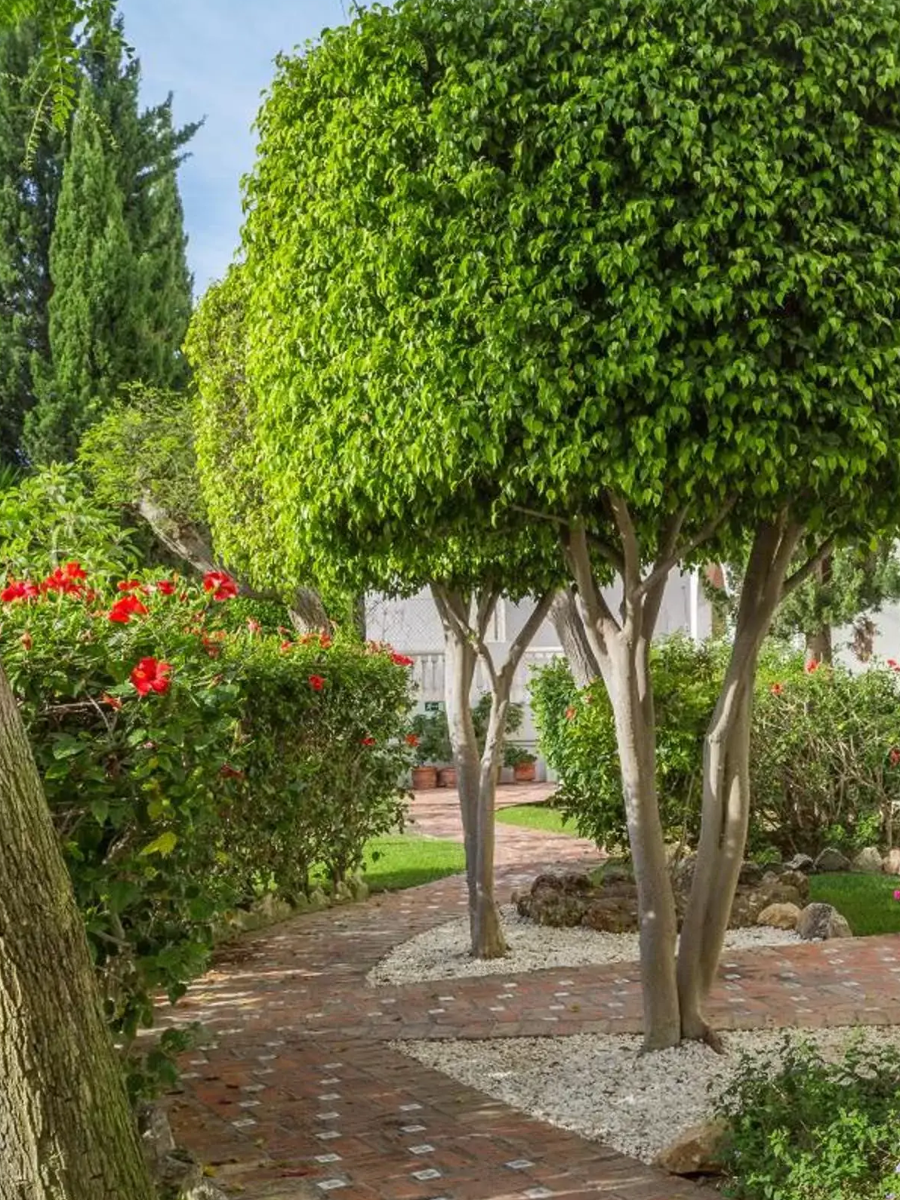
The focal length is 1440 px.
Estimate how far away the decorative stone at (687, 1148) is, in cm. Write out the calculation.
Opposite edges: (654, 1159), (724, 1159)
Real size ~ 23.0 cm
Apparent size = 724 - 654 = 70 px
Distance from the camera = focal length * real size / apparent size = 1440 * 23.0 / 70 = 473.1 cm
